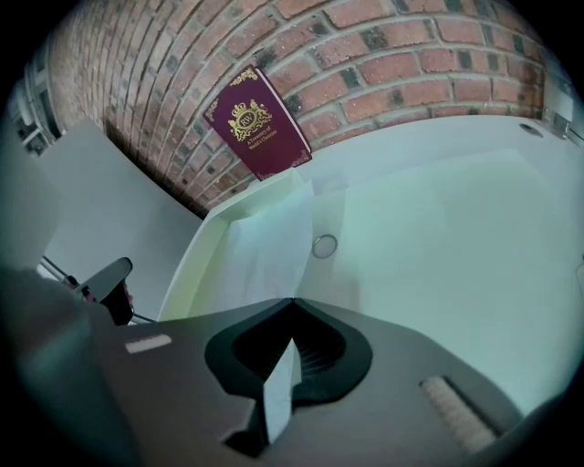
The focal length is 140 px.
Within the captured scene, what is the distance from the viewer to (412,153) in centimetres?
14.8

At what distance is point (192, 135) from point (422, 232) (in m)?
0.534

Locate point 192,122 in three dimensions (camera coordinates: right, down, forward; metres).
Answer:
(-0.280, -0.294, 0.265)

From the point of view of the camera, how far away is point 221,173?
41.4 centimetres

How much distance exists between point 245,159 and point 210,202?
0.380 m

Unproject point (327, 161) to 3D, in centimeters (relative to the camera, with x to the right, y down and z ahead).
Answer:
(6.3, -13.2, 24.5)

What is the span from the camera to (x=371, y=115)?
0.202 metres

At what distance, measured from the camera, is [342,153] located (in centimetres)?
23.4

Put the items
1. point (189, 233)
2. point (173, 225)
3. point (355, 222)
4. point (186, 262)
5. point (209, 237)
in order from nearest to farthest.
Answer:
point (355, 222) → point (186, 262) → point (209, 237) → point (173, 225) → point (189, 233)

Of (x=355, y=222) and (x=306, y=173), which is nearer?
(x=355, y=222)

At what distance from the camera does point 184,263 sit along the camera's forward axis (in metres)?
0.217

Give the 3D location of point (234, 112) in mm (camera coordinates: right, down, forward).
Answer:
(-116, -230, 208)

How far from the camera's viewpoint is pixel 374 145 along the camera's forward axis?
0.656 ft

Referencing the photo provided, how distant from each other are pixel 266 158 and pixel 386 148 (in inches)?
9.47

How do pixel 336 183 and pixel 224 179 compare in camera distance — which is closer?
pixel 336 183

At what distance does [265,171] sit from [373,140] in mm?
248

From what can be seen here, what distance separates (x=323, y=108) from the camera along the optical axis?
0.708ft

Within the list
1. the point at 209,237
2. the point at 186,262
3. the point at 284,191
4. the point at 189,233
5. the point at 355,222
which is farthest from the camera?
the point at 189,233

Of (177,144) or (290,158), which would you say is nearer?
(290,158)

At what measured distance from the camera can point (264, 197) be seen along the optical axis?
21.1 cm

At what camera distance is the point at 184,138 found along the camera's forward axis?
12.04 inches

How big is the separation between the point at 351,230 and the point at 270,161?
252 mm

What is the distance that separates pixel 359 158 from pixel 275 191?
151 mm

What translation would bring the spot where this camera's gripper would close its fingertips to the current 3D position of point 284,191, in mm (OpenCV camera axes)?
(-8, -109, 89)

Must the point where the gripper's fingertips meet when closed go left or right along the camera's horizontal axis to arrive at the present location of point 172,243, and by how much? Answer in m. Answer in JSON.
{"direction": "left", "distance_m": 0.484}

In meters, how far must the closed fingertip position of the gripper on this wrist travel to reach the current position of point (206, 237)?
0.227
